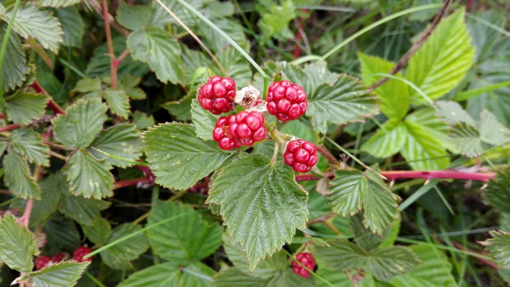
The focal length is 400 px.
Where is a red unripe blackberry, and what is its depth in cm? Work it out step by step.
Location: (239, 130)
Edge pixels: (212, 136), (263, 123)
Size in the image = sqrt((263 - 212)**2 + (136 - 123)**2) = 53 px
Actual size ~ 1.8 cm
Depth = focal length * actual size / size in the image = 400 * 1.8 / 53 = 13.6 cm
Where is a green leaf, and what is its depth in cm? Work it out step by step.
Location: (259, 204)
Edge pixels: (241, 158), (276, 250)
Size in the image = sqrt((276 - 241)**2 + (250 - 158)**2) = 98 px
Actual size ~ 3.9 cm
Depth = focal length * actual size / size in the image = 400 * 3.9 / 98 = 15.9 cm
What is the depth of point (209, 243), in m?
0.231
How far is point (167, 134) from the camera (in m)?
0.172
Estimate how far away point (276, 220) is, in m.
0.156
